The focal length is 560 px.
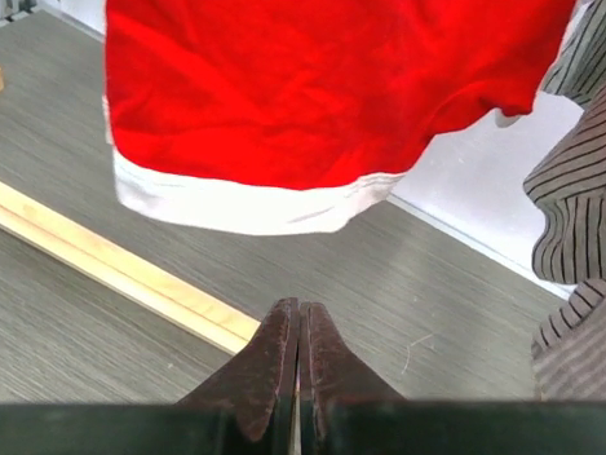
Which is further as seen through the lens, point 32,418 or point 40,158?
point 40,158

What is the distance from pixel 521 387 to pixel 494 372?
0.027 m

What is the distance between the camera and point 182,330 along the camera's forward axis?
0.429 meters

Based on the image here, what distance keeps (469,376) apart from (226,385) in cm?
43.0

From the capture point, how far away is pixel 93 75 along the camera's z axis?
1.987 feet

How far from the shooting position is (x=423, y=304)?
1.690 feet

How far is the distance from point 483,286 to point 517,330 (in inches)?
2.10

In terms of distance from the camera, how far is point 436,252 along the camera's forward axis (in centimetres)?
56.8

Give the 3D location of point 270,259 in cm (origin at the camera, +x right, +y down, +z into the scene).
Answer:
(-2.9, 2.9, 50.2)

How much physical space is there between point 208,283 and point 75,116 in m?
0.231

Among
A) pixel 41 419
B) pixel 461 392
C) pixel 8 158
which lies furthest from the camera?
pixel 8 158

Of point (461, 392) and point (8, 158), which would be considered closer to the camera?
point (461, 392)

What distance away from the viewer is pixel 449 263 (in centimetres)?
56.3

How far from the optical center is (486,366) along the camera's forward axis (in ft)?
1.598

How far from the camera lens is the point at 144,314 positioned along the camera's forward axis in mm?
430

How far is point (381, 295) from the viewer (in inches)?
20.08

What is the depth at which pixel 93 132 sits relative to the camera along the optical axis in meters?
0.548

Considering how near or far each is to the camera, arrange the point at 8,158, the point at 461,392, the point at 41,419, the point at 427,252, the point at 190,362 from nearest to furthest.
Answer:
1. the point at 41,419
2. the point at 190,362
3. the point at 461,392
4. the point at 8,158
5. the point at 427,252

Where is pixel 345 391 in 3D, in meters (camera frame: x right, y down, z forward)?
(0.007, 0.025, 0.085)

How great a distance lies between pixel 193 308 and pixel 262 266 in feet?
0.360

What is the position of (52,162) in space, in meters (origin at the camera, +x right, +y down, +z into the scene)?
(-0.227, -0.059, 0.508)

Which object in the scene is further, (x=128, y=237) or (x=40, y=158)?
(x=40, y=158)
